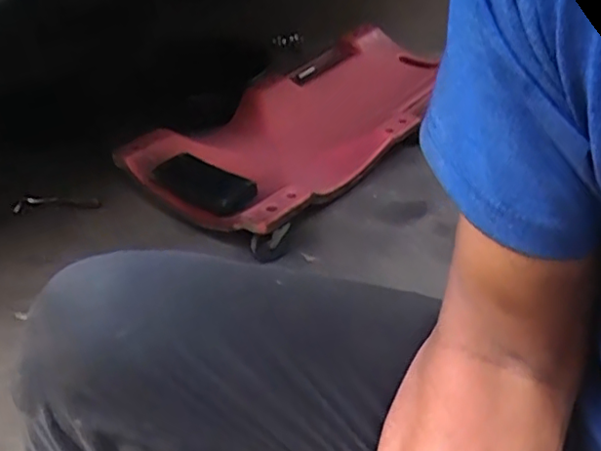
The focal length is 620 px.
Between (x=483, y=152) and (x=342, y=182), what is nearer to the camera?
(x=483, y=152)

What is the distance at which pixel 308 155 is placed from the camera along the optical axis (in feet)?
4.21

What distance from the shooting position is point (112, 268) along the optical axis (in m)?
0.37

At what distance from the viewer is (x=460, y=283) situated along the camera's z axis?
13.11 inches

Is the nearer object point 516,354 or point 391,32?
point 516,354

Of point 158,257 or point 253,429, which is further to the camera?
point 158,257

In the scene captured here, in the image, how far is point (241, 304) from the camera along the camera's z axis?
0.36m

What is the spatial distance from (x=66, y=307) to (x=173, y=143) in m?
0.92

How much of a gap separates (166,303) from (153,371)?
0.130 feet

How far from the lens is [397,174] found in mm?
1256

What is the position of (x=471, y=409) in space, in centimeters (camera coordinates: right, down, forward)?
(8.9, 9.5, 31.9)

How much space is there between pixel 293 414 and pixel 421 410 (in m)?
0.07

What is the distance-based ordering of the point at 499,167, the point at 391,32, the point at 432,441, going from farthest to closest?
the point at 391,32, the point at 432,441, the point at 499,167

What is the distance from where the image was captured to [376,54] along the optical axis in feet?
5.34

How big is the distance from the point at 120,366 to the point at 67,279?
0.07m

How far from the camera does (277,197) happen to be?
1.08 meters

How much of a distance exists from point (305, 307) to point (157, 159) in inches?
34.98

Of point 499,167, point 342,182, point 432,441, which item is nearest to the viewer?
point 499,167

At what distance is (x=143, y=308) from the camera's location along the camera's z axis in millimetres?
348

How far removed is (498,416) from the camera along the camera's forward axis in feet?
1.04

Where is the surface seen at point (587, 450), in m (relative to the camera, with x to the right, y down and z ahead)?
(0.162, 0.127, 0.348)

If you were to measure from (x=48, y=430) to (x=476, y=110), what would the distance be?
30.3 centimetres

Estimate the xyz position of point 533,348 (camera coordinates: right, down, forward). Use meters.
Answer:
(0.121, 0.064, 0.321)
